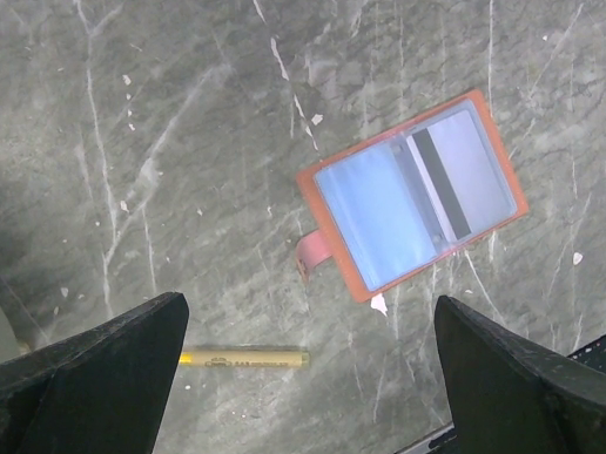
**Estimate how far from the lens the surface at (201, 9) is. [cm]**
Somewhere near 32.1 centimeters.

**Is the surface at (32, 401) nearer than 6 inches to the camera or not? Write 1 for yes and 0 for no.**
1

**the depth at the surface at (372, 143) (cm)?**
33.7 centimeters or so.

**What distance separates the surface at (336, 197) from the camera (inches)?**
About 12.9 inches.

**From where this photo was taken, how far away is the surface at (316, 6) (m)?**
I'd say 0.334 meters.

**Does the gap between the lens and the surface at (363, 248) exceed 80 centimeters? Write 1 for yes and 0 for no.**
0

